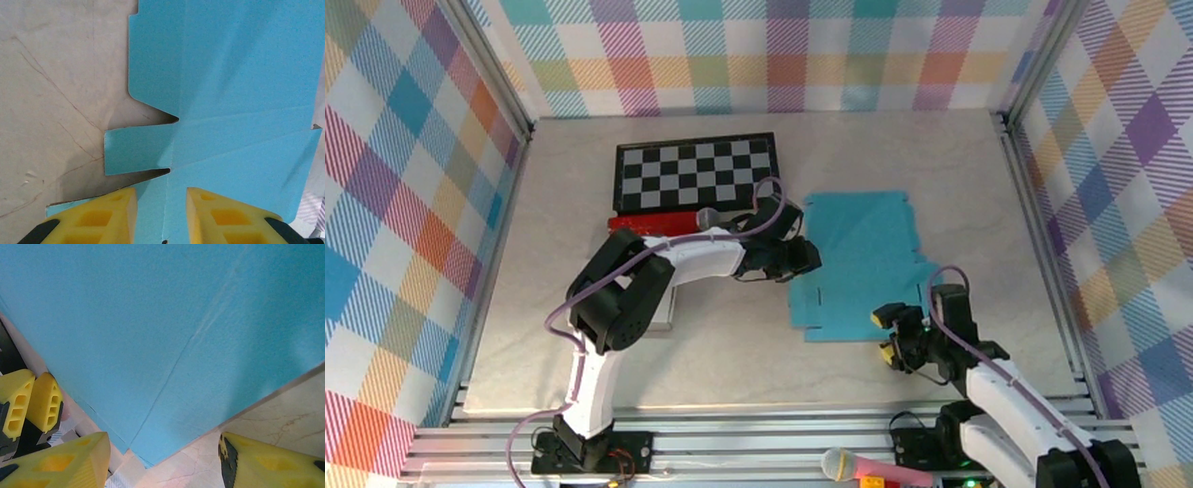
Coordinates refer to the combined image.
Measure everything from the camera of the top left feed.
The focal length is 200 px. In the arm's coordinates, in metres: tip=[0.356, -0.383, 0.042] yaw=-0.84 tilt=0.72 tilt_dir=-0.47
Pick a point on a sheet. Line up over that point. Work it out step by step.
Sheet: pixel (228, 91)
Going straight down, the gripper lands at: (140, 184)
Error right in the picture ~ 0.069 m
Error up in the picture ~ 0.046 m
Picture right, in the arm's axes = (cos(yaw), sin(yaw)) = (cos(-0.84), sin(-0.84)) = (0.667, -0.745)
Picture up, in the arm's axes = (-sin(yaw), cos(yaw)) = (0.745, 0.667)
Move = error right * picture right + error up * picture up = 0.069 * (0.667, -0.745) + 0.046 * (0.745, 0.667) = (0.080, -0.021) m
New position = tip + move = (0.356, -0.383) + (0.080, -0.021) = (0.436, -0.404) m
Distance to move = sqrt(0.080**2 + (-0.021)**2) = 0.083 m
Lined up already (within 0.02 m)? 0.083 >= 0.02, so no
